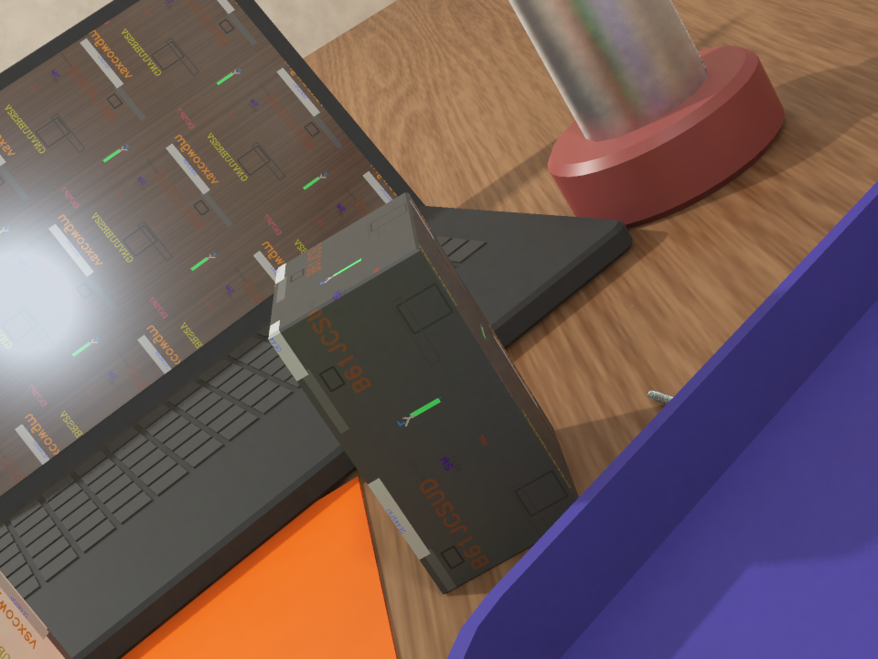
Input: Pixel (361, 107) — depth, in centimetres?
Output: approx. 117.8 centimetres
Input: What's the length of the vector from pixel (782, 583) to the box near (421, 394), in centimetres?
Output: approx. 11.7 centimetres
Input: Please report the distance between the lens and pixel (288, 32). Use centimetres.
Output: approx. 300.0 centimetres
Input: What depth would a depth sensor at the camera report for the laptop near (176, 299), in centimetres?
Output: approx. 72.7 centimetres
